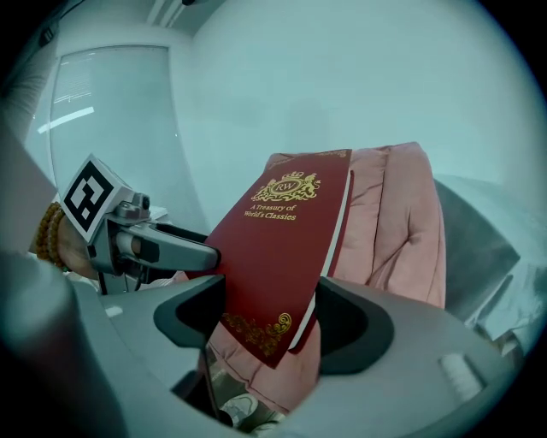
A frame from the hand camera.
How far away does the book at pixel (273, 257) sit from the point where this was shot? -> 0.096 metres.
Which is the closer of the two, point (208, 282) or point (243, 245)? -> Point (208, 282).
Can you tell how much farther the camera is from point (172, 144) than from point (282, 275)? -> 0.860 metres.
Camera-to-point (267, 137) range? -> 0.794 metres.
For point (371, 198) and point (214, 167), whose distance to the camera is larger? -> Point (214, 167).
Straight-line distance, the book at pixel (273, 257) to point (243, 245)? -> 0.038 metres.
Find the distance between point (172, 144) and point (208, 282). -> 1.452 metres.
